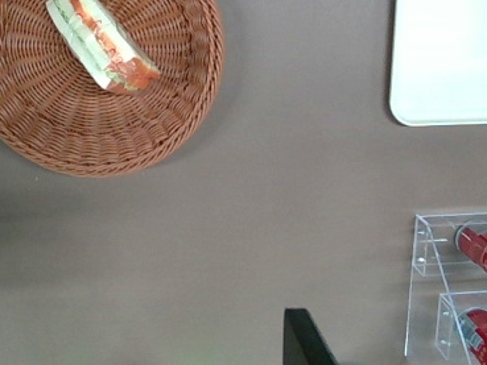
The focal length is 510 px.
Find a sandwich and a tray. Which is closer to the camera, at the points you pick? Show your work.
Sandwich: at (102, 32), depth ≈ 51.4 cm
Tray: at (457, 53), depth ≈ 64.5 cm
Comparison: 51.4 < 64.5
Closer to the camera: sandwich
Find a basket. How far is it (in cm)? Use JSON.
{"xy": [1, 92], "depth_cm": 59.2}
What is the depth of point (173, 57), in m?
0.615
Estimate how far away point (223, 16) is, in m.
0.619
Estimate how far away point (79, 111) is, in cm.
62.3
